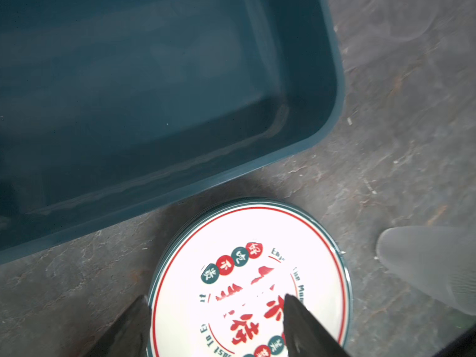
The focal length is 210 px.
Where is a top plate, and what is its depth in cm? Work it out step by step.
Position in the image: (255, 251)
Opposite edges: (152, 283), (349, 283)
Span in pixels = 349 - 152 = 197 px
Real span ≈ 19.8 cm
Depth = focal length * real span / span in pixels = 210 * 19.8 / 197 = 21.1 cm
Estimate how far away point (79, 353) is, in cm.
20.3
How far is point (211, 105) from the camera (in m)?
0.221
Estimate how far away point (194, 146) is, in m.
0.219
